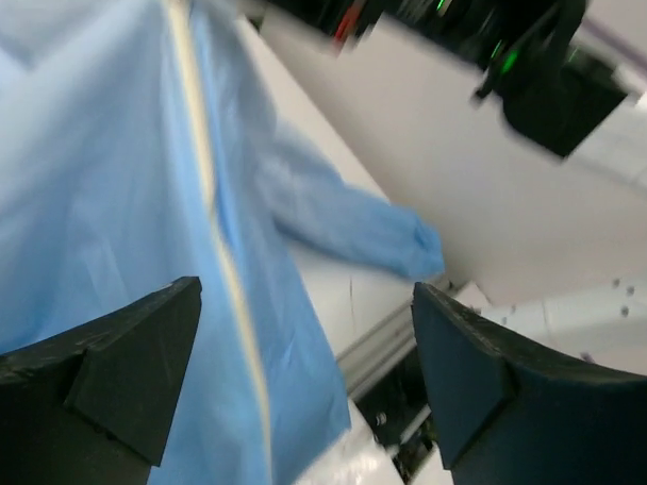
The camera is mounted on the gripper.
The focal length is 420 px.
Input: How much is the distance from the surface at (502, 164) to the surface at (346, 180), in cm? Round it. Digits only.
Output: 27
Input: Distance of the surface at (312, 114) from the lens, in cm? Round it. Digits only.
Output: 83
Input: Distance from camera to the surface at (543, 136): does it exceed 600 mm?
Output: nope
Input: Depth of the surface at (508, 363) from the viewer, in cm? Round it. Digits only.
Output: 8
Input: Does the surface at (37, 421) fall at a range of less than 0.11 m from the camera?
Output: yep
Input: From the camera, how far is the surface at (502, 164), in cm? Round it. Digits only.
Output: 70
